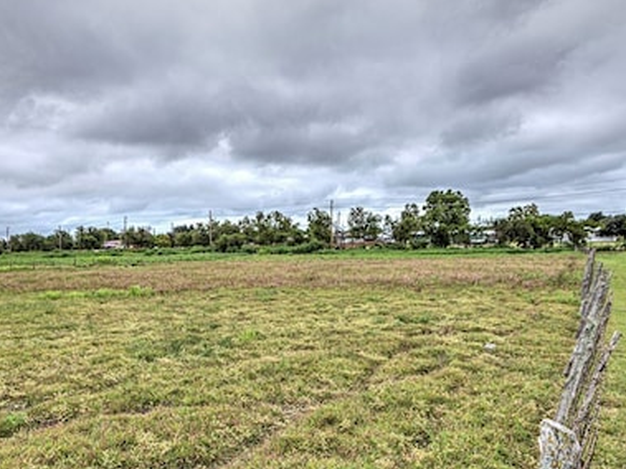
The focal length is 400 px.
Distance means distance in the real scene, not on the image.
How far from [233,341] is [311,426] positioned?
5.18 metres

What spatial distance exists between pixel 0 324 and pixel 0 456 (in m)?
10.5

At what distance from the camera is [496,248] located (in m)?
69.7

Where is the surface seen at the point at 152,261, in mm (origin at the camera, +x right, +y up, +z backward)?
(-22000, -3924, -50920)

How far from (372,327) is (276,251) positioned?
6003 cm

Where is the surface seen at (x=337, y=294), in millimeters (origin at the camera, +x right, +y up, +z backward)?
(995, -3096, -20011)

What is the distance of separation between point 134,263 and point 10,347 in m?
40.8

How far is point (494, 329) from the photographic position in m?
12.3

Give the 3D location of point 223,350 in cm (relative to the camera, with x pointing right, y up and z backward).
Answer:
(-230, -294, -957)

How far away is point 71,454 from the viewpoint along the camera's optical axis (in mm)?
4732

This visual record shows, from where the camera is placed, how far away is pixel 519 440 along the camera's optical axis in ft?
18.9

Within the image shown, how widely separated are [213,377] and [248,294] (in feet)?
41.2

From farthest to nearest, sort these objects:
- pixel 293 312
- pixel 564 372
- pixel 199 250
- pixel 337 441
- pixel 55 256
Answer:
pixel 199 250 → pixel 55 256 → pixel 293 312 → pixel 564 372 → pixel 337 441

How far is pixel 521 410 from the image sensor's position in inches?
262

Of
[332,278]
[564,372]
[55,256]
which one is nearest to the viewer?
[564,372]

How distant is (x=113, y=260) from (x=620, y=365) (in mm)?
55069

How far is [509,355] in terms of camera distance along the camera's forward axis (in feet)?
32.0

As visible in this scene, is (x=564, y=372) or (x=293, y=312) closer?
(x=564, y=372)

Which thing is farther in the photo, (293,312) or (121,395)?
(293,312)

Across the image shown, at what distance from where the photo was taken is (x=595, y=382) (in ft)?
13.7

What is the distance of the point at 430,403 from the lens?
683cm

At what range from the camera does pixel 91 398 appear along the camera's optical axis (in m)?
6.59

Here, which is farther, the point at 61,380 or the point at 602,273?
the point at 602,273
